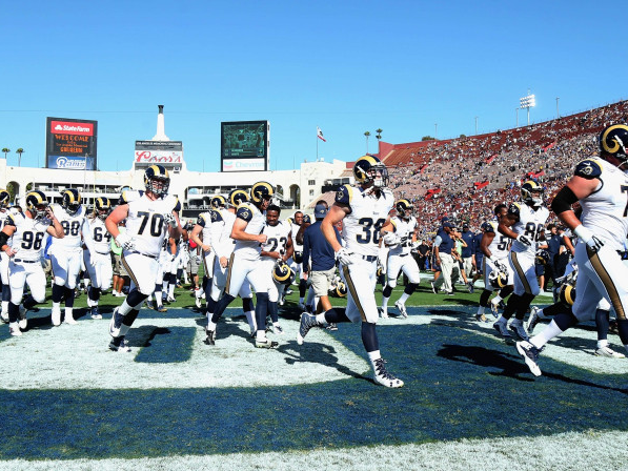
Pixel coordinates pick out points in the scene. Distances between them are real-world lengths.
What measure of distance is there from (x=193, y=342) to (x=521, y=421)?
4369 millimetres

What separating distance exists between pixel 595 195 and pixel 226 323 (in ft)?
19.4

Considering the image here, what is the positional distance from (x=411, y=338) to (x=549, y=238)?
31.8 ft

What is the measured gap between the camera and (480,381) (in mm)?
5274

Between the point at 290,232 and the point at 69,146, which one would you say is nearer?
the point at 290,232

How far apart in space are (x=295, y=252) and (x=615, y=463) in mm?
8816

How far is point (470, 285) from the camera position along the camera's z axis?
50.9 feet

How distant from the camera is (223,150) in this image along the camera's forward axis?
6425 cm

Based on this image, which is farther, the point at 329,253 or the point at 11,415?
the point at 329,253

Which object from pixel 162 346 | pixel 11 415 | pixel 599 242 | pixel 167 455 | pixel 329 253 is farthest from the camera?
pixel 329 253

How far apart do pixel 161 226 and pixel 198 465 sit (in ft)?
12.3

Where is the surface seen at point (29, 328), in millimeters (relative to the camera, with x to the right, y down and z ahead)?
(-4366, 1433, 8037)

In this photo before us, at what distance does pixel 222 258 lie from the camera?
735 centimetres

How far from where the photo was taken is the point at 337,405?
444 cm

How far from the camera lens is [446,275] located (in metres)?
15.0

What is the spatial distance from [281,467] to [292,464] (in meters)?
0.08

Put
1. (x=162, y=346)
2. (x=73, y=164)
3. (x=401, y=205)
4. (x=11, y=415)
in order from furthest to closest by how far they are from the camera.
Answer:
1. (x=73, y=164)
2. (x=401, y=205)
3. (x=162, y=346)
4. (x=11, y=415)

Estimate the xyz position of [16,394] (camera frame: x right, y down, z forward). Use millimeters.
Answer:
(-2554, 1369, 4477)

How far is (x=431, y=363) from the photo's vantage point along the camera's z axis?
6028 millimetres

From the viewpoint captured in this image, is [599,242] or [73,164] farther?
[73,164]

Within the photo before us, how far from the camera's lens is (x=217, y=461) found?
3268 millimetres

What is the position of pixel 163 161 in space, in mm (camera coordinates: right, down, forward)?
(-19651, -9688, 69495)

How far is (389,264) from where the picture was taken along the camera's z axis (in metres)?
10.6
